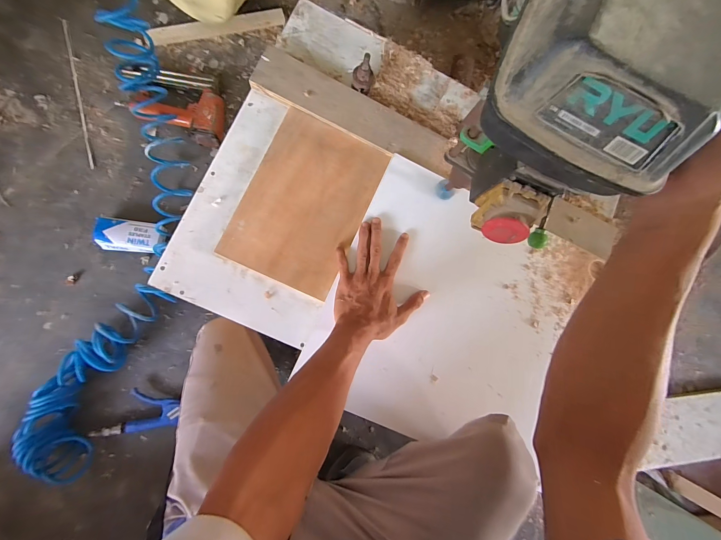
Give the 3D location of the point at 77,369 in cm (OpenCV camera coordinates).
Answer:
(-54.8, 19.2, 60.5)

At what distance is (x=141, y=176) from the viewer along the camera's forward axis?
0.70 m

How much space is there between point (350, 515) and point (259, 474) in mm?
230

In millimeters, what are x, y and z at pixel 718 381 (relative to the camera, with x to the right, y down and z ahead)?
(947, 295, 825)

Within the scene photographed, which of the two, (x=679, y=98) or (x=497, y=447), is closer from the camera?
(x=679, y=98)

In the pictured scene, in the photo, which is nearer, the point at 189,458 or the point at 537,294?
the point at 189,458

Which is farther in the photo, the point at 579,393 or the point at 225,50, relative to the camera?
the point at 225,50

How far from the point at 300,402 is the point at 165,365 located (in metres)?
0.53

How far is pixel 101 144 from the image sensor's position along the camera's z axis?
685 millimetres

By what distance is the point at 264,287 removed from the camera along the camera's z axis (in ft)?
1.66

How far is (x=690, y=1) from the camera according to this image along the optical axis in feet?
0.62

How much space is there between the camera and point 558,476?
0.29 meters

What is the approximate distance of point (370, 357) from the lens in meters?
0.50

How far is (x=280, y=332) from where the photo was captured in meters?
0.51

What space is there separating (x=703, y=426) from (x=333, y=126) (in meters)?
1.14

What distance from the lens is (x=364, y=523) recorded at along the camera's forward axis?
0.40 m

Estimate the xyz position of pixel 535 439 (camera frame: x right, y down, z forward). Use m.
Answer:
(0.185, 0.178, 0.329)

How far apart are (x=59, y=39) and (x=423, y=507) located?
110.5 centimetres

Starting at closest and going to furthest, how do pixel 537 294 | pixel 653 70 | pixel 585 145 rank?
pixel 653 70 < pixel 585 145 < pixel 537 294

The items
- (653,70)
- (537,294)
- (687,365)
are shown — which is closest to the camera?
(653,70)

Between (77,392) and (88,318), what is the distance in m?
0.15

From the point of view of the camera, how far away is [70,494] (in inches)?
24.97

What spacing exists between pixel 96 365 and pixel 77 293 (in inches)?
6.50
